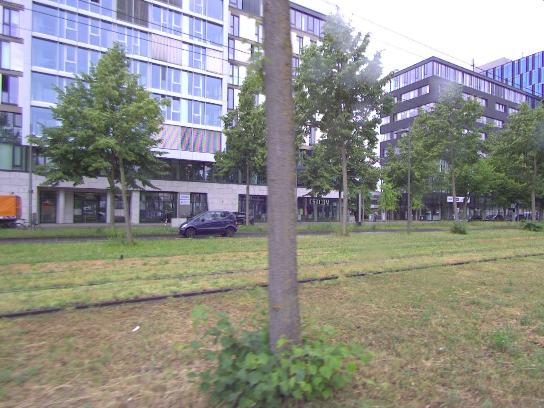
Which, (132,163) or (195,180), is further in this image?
(195,180)

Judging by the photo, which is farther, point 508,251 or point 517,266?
point 508,251

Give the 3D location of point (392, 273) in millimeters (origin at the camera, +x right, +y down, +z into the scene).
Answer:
(2581, 1428, 7088)

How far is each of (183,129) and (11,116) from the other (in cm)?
1490

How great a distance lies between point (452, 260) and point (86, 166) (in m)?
21.4

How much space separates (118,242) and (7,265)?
4378 mm

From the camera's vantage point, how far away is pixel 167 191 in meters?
38.1

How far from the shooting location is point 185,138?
36196mm

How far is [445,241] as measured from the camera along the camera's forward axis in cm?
1421

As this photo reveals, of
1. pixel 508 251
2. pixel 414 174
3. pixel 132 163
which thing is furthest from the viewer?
pixel 414 174

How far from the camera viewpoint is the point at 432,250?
436 inches

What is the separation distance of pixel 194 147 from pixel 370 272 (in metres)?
32.1

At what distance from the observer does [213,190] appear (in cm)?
3977

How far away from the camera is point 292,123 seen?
2.49m

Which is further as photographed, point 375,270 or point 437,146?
point 437,146

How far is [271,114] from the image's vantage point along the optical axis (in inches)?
94.4

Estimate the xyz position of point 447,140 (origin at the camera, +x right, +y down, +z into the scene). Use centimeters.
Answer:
(1127, -388, 2113)

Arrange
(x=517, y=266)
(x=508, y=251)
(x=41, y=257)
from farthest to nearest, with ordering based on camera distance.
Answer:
(x=508, y=251)
(x=41, y=257)
(x=517, y=266)

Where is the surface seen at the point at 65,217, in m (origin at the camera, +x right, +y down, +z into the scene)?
(-20.84, 1.32, 34.66)

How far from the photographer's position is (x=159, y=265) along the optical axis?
7774 millimetres

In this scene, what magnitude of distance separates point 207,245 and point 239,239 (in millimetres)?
2374

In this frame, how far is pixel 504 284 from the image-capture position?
615 centimetres

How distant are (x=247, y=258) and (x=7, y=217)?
20.9 meters
